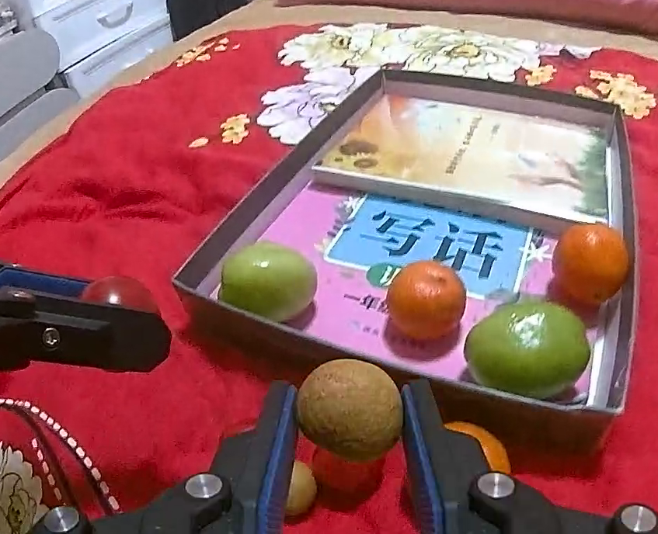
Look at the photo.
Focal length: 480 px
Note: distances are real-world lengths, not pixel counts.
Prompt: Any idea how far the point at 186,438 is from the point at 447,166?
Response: ~24 cm

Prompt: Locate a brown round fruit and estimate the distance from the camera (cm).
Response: 349,409, 11 cm

